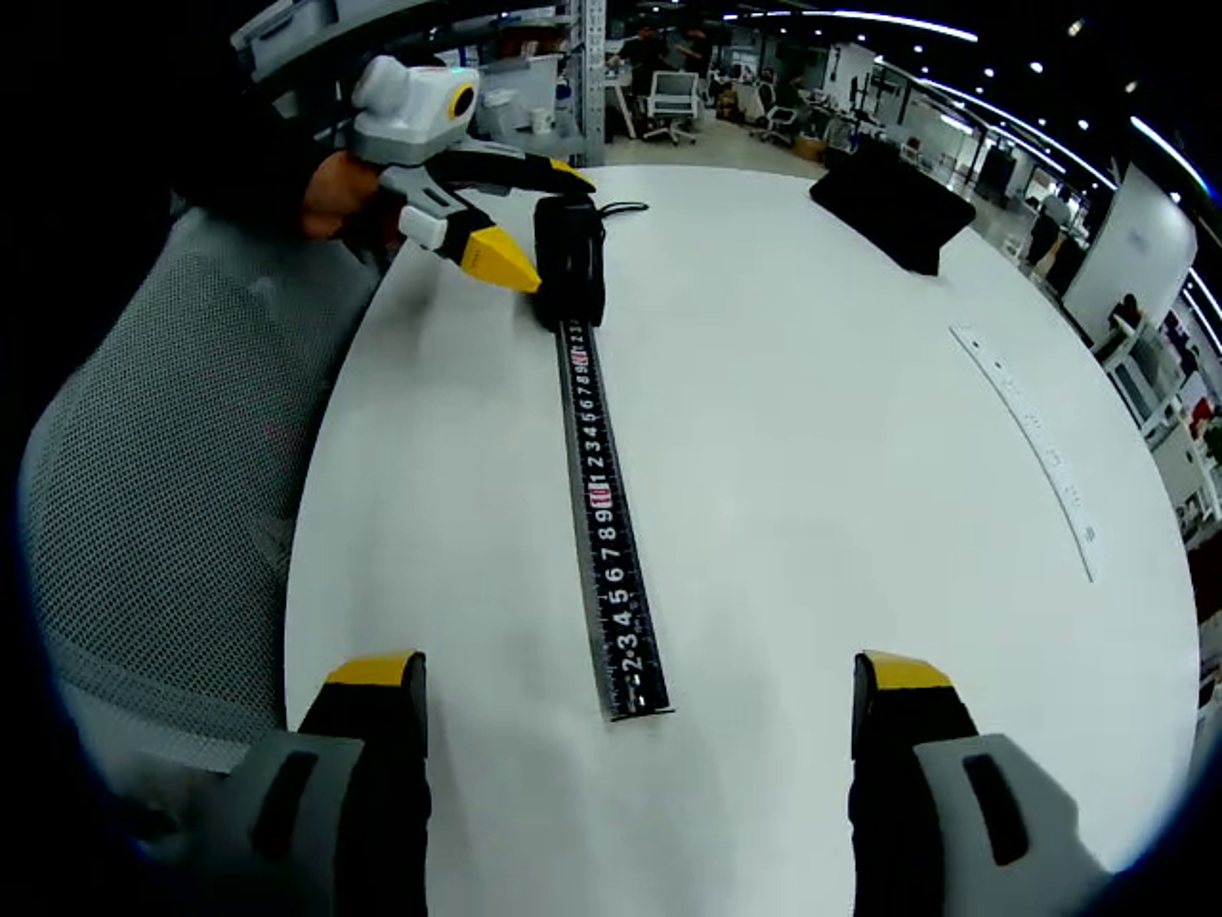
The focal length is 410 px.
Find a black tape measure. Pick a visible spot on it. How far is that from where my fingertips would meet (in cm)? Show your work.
Where the fingertips would meet: at (637, 654), depth ~ 12.5 cm
Black tape measure: at (621, 625), depth ~ 15.7 cm
Forward = object depth - fingertip depth = 15.7 - 12.5 = 3.2 cm
Right of the fingertips ~ -0.6 cm
Down from the fingertips ~ 0.2 cm
Total distance = sqrt(forward**2 + right**2 + down**2) = sqrt(3.2**2 + (-0.6)**2 + 0.2**2) = 3.3 cm
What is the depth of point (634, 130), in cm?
316.6
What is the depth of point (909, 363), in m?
0.272
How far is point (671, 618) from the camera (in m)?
0.173
